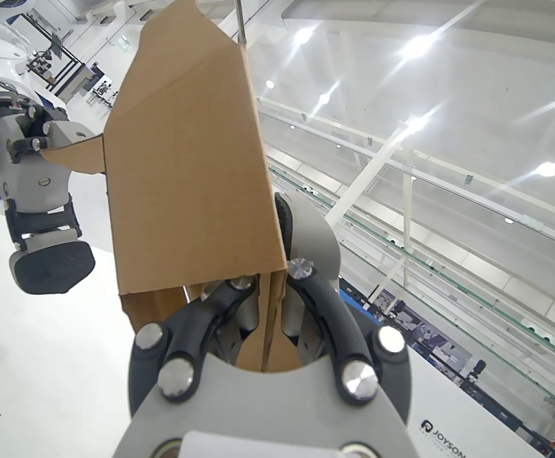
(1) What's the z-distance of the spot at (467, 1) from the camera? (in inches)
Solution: About 105.0 inches.
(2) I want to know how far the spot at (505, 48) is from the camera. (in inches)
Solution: About 106.7 inches.
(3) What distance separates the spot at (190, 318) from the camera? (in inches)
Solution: About 3.1 inches.
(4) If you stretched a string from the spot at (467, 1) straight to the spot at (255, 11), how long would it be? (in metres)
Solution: About 3.114 metres.
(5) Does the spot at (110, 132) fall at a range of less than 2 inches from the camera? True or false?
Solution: False.
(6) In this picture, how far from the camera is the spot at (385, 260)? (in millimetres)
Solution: About 5950 millimetres.
